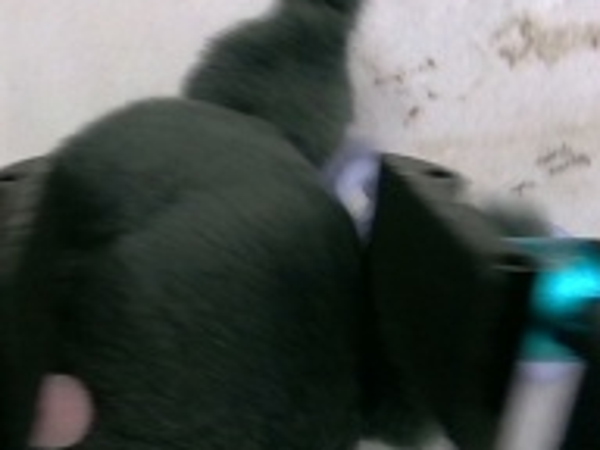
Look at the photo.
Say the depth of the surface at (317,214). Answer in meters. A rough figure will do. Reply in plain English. The distance between the lens and the surface at (317,214) is 0.10 m.
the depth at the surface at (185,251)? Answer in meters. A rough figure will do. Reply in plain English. The surface at (185,251) is at a depth of 0.09 m.
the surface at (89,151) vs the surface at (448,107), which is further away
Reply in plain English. In terms of distance to the camera, between the surface at (89,151) and the surface at (448,107) the larger belongs to the surface at (448,107).
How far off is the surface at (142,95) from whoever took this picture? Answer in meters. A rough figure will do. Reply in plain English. The scene depth at the surface at (142,95) is 0.17 m.
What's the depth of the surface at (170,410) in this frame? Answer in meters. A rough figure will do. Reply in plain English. The depth of the surface at (170,410) is 0.09 m.
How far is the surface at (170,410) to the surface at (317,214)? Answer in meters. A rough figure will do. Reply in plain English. The distance of the surface at (170,410) from the surface at (317,214) is about 0.03 m.
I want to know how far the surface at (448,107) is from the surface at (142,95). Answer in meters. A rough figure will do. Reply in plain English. The actual distance between the surface at (448,107) and the surface at (142,95) is close to 0.07 m.
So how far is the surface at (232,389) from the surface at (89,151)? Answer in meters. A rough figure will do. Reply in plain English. Between the surface at (232,389) and the surface at (89,151), the distance is 0.04 m.
